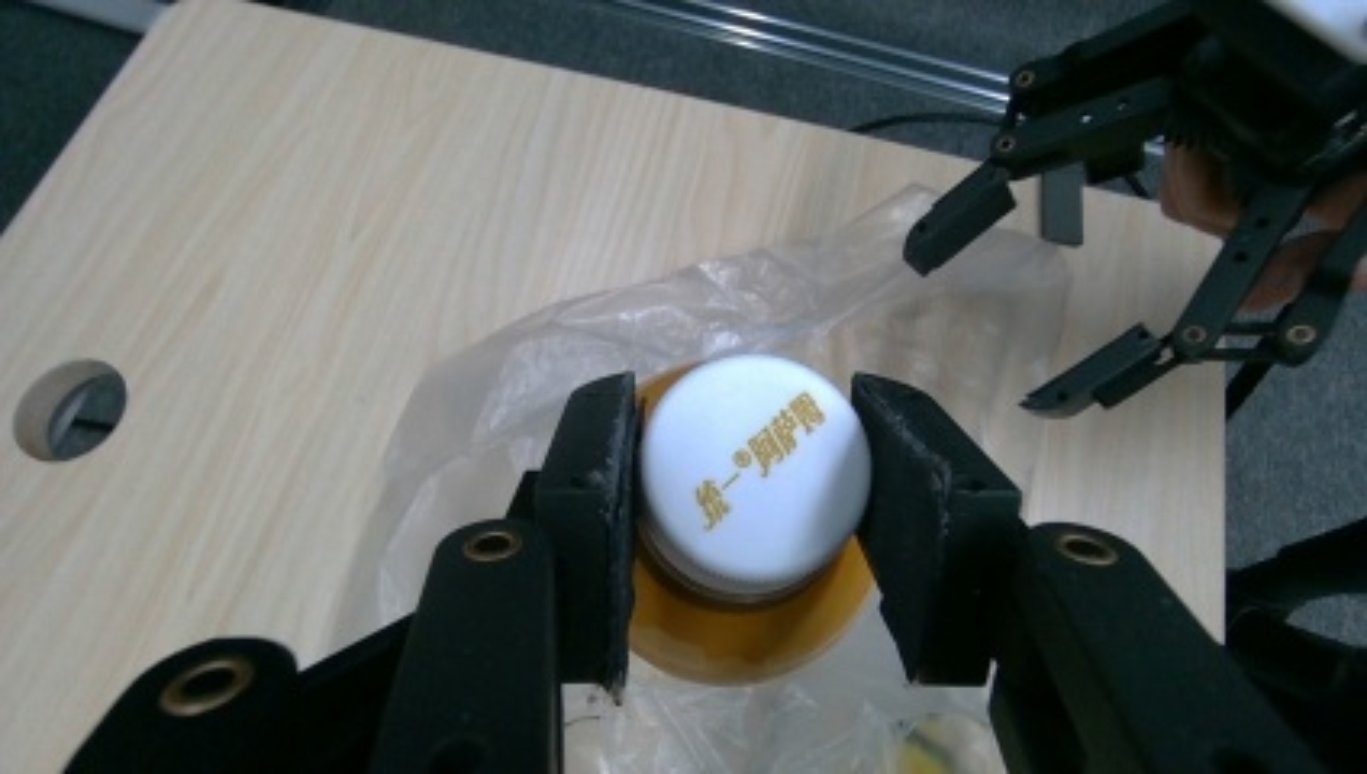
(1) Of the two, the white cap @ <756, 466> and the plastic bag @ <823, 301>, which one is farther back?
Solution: The plastic bag is deeper.
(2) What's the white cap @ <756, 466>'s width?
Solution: Close to 3.0 cm.
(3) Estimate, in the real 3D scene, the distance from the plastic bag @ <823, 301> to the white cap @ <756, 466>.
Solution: My estimate is 25.9 cm.
